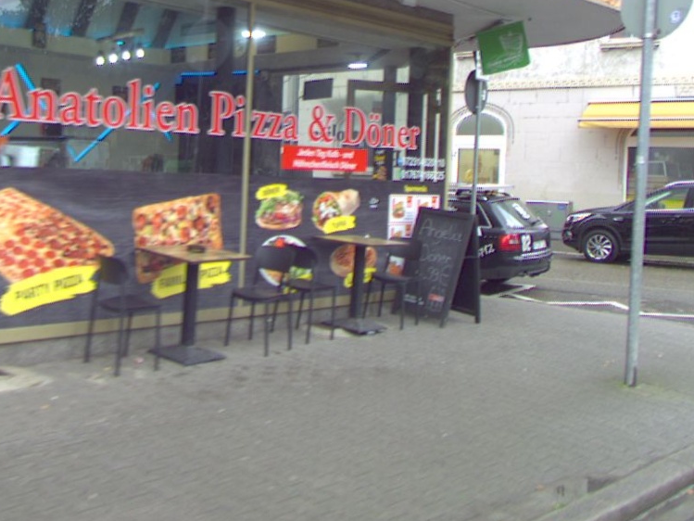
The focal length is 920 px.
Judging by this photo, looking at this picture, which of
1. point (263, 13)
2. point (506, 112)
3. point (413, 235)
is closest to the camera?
point (263, 13)

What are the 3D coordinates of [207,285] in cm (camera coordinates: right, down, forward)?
(-110, 19, 717)

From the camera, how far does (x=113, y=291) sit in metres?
6.39

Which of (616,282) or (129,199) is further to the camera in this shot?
(616,282)

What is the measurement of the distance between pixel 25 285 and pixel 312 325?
2865mm

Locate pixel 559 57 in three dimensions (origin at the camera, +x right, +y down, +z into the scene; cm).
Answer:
(527, -506, 2492)

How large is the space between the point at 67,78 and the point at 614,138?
16440 millimetres

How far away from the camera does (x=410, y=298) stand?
913 cm

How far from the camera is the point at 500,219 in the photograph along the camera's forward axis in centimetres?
1430

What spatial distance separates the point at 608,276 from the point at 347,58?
7507 millimetres

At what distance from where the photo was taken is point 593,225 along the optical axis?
66.5 ft

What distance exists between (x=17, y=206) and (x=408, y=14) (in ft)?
15.4

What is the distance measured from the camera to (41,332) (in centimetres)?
594

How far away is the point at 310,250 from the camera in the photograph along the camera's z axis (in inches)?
322

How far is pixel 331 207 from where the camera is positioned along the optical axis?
328 inches

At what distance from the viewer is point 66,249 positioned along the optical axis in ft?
19.9

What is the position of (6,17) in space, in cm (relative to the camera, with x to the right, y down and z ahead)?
(-396, -274, 1014)

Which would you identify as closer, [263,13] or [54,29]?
[263,13]

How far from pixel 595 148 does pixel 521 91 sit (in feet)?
9.17

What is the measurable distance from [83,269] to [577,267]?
42.8ft

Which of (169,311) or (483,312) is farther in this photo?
(483,312)

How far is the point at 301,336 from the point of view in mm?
7614

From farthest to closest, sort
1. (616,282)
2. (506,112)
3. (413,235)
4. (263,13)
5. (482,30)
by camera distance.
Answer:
(506,112)
(616,282)
(482,30)
(413,235)
(263,13)
